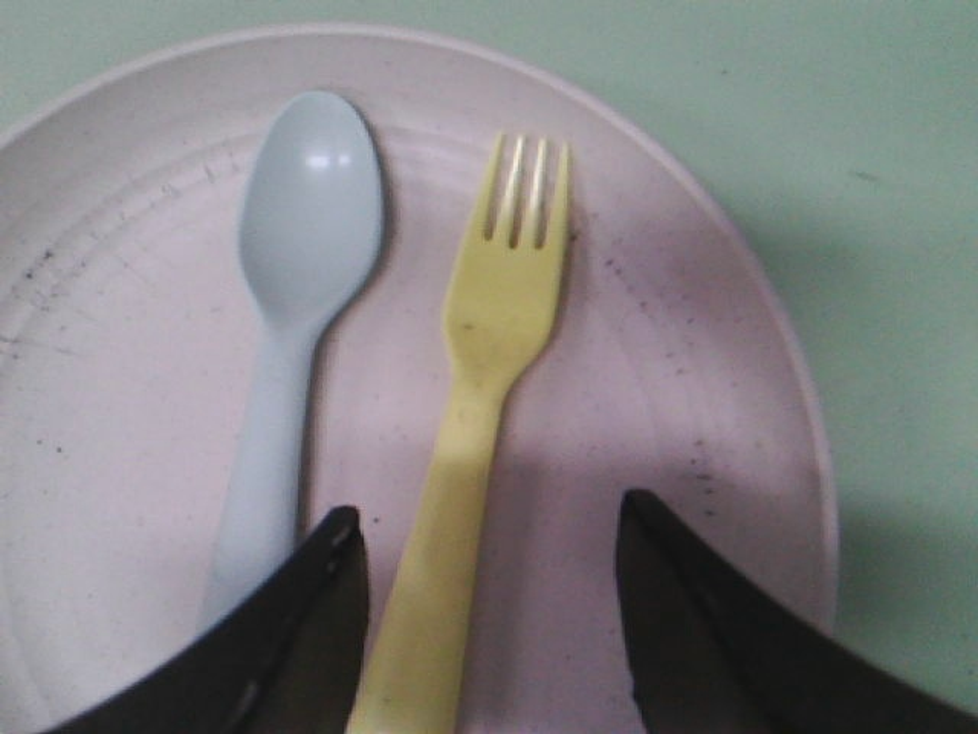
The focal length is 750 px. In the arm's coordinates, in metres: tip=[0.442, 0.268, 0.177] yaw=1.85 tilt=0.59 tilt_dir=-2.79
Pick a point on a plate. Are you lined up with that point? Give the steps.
Plate: at (670, 386)
Spot straight below the gripper: (514, 547)
Offset right in the picture ≈ 0.036 m
Offset up in the picture ≈ 0.035 m
Picture right, in the arm's axes = (cos(yaw), sin(yaw)) = (cos(1.85), sin(1.85)) = (-0.276, 0.961)
Picture up, in the arm's axes = (-sin(yaw), cos(yaw)) = (-0.961, -0.276)
Move = offset right × picture right + offset up × picture up = 0.036 × (-0.276, 0.961) + 0.035 × (-0.961, -0.276) = (-0.044, 0.025) m
Goal = tip + move = (0.442, 0.268) + (-0.044, 0.025) = (0.398, 0.293) m
Length of the move = √((-0.044)² + 0.025²) = 0.051 m
Lined up (within 0.02 m)? 0.051 ≥ 0.02, so no
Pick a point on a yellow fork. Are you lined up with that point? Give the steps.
Yellow fork: at (505, 289)
Spot straight below the gripper: (514, 547)
Offset right in the picture ≈ -0.001 m
Offset up in the picture ≈ 0.058 m
Picture right, in the arm's axes = (cos(yaw), sin(yaw)) = (cos(1.85), sin(1.85)) = (-0.276, 0.961)
Picture up, in the arm's axes = (-sin(yaw), cos(yaw)) = (-0.961, -0.276)
Move = offset right × picture right + offset up × picture up = -0.001 × (-0.276, 0.961) + 0.058 × (-0.961, -0.276) = (-0.055, -0.017) m
Goal = tip + move = (0.442, 0.268) + (-0.055, -0.017) = (0.387, 0.251) m
Length of the move = √((-0.055)² + (-0.017)²) = 0.058 m
Lined up (within 0.02 m)? 0.058 ≥ 0.02, so no
